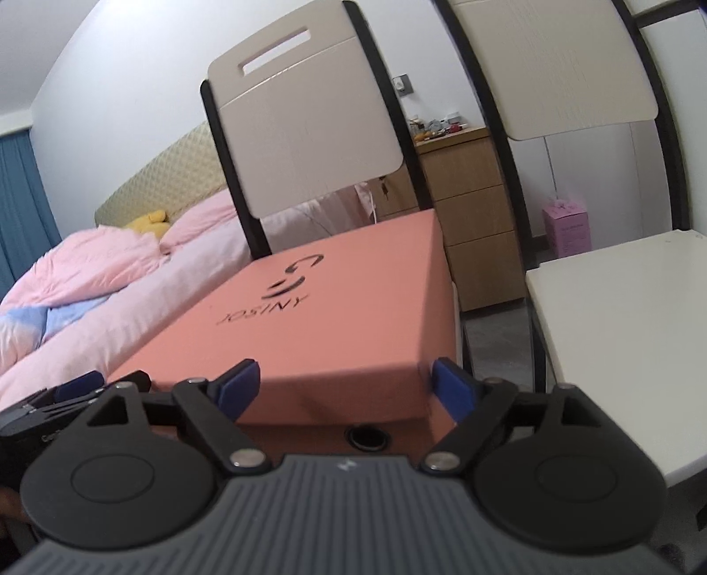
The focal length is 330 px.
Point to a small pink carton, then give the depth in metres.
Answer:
(568,230), 0.913 metres

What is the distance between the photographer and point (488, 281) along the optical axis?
97.8 centimetres

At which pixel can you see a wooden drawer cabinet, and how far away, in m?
(473, 212), 0.896 m

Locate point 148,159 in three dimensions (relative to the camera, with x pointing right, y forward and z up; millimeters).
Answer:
(-1138, 1565, 733)

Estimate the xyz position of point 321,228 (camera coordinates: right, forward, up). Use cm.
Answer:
(-6.2, 85.9, 14.9)

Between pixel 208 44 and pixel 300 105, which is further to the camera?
pixel 208 44

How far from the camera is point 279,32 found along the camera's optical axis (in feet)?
1.434

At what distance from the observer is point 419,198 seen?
46.5 cm

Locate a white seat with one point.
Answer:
(628, 336)

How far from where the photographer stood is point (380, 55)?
40.3 centimetres

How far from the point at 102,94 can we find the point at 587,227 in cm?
274.6

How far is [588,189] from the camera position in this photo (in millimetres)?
850

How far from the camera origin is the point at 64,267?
2.830 feet

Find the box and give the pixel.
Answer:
(345, 310)

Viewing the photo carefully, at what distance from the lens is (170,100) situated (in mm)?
1389

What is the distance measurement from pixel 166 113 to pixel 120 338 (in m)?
1.622

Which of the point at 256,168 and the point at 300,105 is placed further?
the point at 256,168

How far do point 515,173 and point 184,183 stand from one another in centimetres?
152.6

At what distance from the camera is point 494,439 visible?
0.066m

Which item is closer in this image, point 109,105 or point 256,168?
point 256,168

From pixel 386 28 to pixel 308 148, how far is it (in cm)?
104.2
